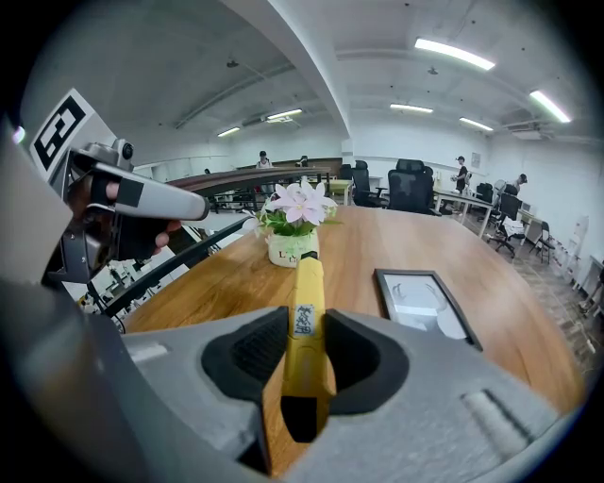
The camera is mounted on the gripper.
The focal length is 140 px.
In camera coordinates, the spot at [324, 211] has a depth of 256 millimetres.
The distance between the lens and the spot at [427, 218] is 640 millimetres.
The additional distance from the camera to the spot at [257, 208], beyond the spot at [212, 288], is 2764 millimetres.
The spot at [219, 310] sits 212 millimetres from the camera.
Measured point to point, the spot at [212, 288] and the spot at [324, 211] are 277 millimetres apart.
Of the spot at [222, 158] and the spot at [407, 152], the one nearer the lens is the spot at [407, 152].
